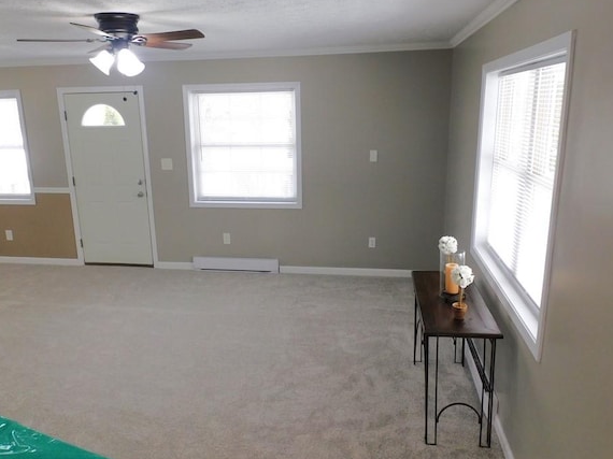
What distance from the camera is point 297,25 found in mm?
3190

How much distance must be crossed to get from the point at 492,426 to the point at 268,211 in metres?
3.07

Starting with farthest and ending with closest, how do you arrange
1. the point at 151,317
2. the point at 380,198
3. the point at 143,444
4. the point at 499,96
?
the point at 380,198 → the point at 151,317 → the point at 499,96 → the point at 143,444

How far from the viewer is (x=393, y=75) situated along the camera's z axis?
4441mm

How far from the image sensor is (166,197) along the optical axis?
504 cm

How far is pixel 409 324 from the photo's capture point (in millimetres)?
3838

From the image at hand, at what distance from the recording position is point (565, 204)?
1.75 meters

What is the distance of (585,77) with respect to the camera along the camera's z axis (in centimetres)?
159

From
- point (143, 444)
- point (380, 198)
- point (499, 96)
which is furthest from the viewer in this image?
point (380, 198)

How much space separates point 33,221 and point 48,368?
275 cm

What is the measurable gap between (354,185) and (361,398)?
2408 millimetres

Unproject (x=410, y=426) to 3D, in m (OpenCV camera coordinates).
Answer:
(0.59, 1.11, 2.62)

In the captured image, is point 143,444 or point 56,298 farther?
point 56,298

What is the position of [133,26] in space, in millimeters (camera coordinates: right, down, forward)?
(-1038, -1221, 2714)

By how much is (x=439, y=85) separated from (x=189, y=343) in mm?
3248

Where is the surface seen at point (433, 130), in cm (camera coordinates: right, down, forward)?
(124, -97, 451)

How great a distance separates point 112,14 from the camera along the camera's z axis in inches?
101

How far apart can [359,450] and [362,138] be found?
3.03 m

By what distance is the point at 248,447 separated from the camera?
2466 mm

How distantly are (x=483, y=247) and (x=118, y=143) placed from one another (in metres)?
3.87

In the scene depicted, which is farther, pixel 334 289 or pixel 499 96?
pixel 334 289

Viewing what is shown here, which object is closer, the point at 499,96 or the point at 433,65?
the point at 499,96

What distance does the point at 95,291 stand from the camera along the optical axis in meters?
4.57
